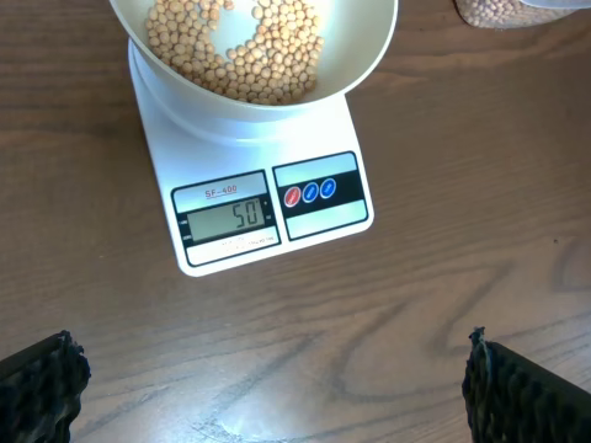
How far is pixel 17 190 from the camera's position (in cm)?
25.4

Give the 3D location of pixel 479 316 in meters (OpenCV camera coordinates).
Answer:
(0.157, 0.082, 0.347)

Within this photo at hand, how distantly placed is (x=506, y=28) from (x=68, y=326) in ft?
1.510

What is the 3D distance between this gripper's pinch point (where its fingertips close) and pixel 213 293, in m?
0.197

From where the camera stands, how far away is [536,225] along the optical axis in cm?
37.9

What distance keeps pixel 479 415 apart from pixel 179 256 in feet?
0.686

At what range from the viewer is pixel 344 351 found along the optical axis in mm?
307

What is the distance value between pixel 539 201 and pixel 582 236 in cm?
5.9

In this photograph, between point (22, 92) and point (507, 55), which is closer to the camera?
point (22, 92)

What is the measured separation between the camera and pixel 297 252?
0.306m

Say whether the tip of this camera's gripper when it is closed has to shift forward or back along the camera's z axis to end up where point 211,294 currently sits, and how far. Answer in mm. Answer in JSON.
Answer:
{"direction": "forward", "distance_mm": 188}

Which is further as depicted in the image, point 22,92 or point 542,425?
point 22,92

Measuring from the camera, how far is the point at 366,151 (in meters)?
0.336

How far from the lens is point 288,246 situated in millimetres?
291

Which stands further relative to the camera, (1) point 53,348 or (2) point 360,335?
(2) point 360,335

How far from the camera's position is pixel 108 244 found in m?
0.267

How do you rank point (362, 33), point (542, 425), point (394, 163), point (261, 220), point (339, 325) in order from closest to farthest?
point (542, 425) → point (362, 33) → point (261, 220) → point (339, 325) → point (394, 163)

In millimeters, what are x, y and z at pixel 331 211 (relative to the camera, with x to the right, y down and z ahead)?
(27, -8, 302)

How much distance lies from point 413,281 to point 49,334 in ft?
0.883

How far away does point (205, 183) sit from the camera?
10.68 inches

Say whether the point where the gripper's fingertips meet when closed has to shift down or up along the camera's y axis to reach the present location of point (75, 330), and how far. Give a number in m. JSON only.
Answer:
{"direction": "down", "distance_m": 0.037}

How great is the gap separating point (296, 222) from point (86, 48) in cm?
19.6

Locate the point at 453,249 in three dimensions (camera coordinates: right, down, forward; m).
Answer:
(0.135, 0.024, 0.349)

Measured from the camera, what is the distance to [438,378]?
12.91 inches

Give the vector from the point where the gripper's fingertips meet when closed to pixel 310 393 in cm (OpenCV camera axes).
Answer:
(1.6, 9.3, 20.1)

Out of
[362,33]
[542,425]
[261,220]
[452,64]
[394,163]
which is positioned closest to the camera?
[542,425]

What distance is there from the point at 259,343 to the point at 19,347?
15.5 centimetres
